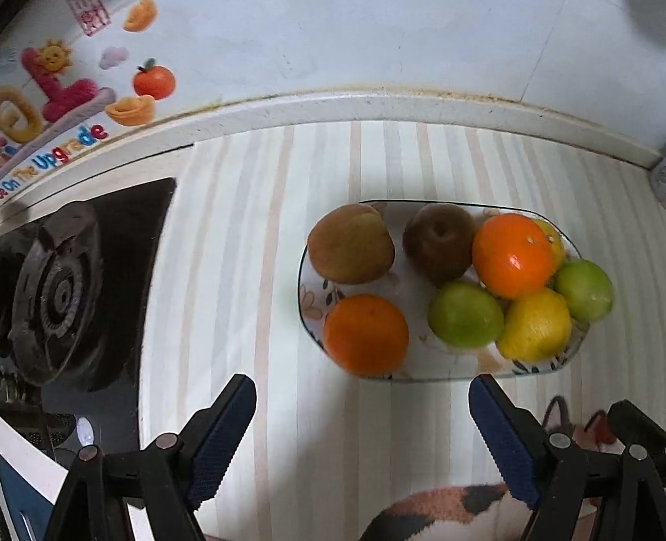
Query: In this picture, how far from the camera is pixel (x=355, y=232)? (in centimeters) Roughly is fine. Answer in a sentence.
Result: Pixel (x=355, y=232) lies at roughly 22 cm from the camera.
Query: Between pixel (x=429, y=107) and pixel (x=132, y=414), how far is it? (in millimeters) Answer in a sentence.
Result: From pixel (x=132, y=414) to pixel (x=429, y=107) it is 489 mm.
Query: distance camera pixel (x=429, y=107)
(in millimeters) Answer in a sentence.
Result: Looking through the camera, pixel (x=429, y=107) is about 321 mm away.
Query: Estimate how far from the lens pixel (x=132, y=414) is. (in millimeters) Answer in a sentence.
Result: From the lens, pixel (x=132, y=414) is about 257 mm away.
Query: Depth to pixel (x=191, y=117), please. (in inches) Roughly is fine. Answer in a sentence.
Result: Looking through the camera, pixel (x=191, y=117) is about 13 in away.
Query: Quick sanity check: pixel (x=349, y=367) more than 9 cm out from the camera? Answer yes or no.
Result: Yes.
